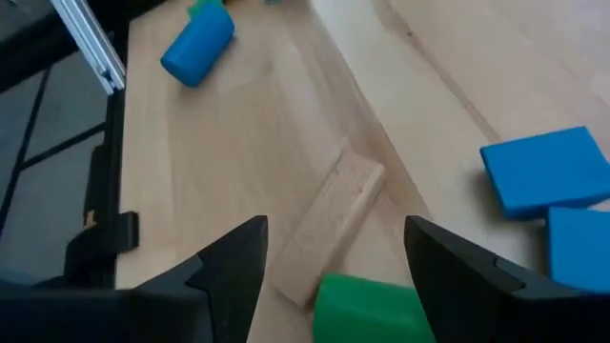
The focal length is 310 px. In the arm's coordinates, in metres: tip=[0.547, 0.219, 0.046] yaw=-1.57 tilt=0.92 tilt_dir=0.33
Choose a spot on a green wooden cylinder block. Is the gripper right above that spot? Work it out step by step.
Green wooden cylinder block: at (367, 307)
Spot straight below the gripper: (367, 252)
Gap right in the picture ≈ 0.003 m
Gap up in the picture ≈ -0.025 m
Picture right, in the arm's axes = (cos(yaw), sin(yaw)) = (cos(-1.57), sin(-1.57)) = (0.001, -1.000)
Picture up, in the arm's axes = (-sin(yaw), cos(yaw)) = (1.000, 0.001)
Move = gap right * picture right + gap up * picture up = 0.003 * (0.001, -1.000) + (-0.025) * (1.000, 0.001) = (-0.025, -0.003) m
Goal = tip + move = (0.547, 0.219) + (-0.025, -0.003) = (0.522, 0.216) m
Distance to move = sqrt((-0.025)^2 + (-0.003)^2) = 0.025 m
Lined up (within 0.02 m)? 0.025 >= 0.02, so no
